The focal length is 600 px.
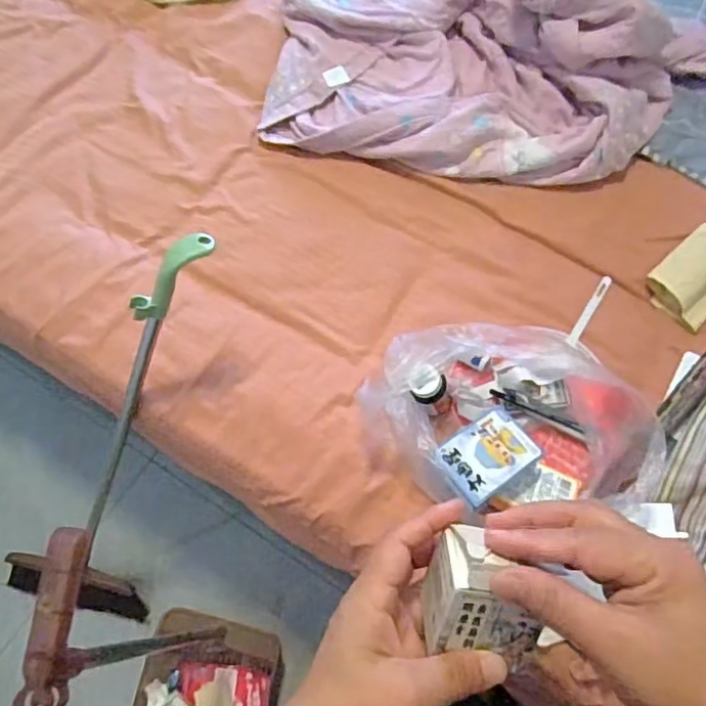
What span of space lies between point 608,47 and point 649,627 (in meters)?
0.897

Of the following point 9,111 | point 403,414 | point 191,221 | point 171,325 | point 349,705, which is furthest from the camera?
point 9,111

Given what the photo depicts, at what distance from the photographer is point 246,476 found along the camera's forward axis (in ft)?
2.597

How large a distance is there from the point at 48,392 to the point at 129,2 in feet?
2.769

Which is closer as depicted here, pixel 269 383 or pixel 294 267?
pixel 269 383

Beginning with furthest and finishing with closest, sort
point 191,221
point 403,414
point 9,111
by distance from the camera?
point 9,111, point 191,221, point 403,414

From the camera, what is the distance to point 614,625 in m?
0.261

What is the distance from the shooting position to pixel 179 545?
124.7 cm

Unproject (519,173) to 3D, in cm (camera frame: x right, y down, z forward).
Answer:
(26.1, -28.2, 94.3)

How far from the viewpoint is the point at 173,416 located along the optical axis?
32.43 inches

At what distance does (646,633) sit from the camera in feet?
0.834

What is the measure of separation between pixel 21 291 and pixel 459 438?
672 millimetres

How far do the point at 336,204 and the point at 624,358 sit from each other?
0.485 m

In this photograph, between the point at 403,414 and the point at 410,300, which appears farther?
the point at 410,300

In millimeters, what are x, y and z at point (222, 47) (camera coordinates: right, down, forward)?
(-232, -543, 1066)

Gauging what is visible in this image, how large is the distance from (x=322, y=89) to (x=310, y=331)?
0.437 meters

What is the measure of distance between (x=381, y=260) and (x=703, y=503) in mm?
529

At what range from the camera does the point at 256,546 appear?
3.967 feet

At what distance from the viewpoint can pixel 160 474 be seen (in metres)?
1.246

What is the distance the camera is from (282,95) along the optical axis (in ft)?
3.311

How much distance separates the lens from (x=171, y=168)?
3.146 ft

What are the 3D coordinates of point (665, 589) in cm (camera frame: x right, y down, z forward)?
(13.5, 10.2, 25.9)
